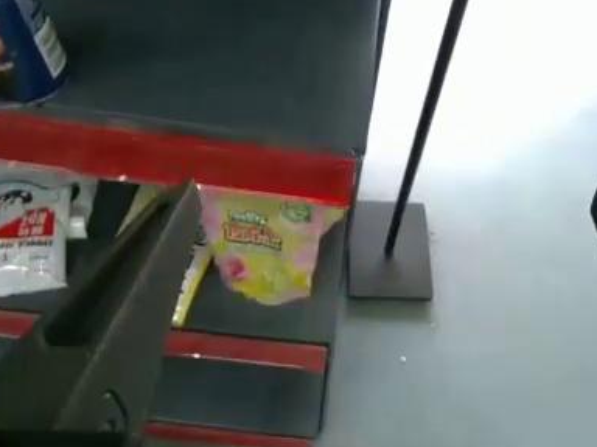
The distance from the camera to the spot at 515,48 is 5.8 feet.
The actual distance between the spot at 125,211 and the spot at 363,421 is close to 2.4 feet.
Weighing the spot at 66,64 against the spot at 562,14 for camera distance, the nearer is the spot at 66,64.
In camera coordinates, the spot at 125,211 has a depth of 2.6 feet.
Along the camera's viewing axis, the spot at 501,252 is 4.6 feet out.
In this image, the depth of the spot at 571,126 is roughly 5.3 feet.
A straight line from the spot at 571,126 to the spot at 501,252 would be 1.9 feet long.
